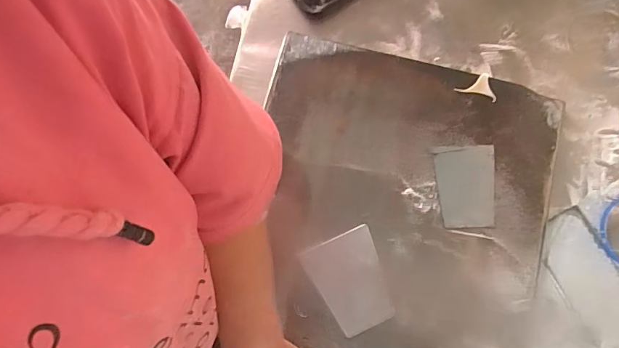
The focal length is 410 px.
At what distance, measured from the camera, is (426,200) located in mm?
482

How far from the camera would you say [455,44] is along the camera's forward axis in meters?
0.536

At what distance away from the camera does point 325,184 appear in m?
0.498

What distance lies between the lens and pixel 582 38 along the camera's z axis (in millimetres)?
527

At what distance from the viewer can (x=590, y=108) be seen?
0.505 meters

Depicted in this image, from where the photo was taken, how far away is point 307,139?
1.674 ft

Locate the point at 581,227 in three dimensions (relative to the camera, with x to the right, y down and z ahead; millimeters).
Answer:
(335, 65, 484)

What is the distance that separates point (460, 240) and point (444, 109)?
162mm

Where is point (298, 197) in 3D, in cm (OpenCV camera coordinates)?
(-1.2, 2.8, 49.8)

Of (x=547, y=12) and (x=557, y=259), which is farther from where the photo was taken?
(x=547, y=12)

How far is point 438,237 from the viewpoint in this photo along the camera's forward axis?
47.5cm

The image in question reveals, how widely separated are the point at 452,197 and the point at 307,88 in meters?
0.222

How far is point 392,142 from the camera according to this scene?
49.9cm

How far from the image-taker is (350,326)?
18.25 inches

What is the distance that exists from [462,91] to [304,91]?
199 mm

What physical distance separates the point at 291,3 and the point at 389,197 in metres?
0.304

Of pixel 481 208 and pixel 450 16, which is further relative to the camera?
pixel 450 16

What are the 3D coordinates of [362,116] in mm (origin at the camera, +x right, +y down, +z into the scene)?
(68, -72, 510)

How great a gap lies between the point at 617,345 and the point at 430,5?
48.1 cm

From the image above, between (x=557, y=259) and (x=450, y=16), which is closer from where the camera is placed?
(x=557, y=259)

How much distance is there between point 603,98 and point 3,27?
23.76 inches
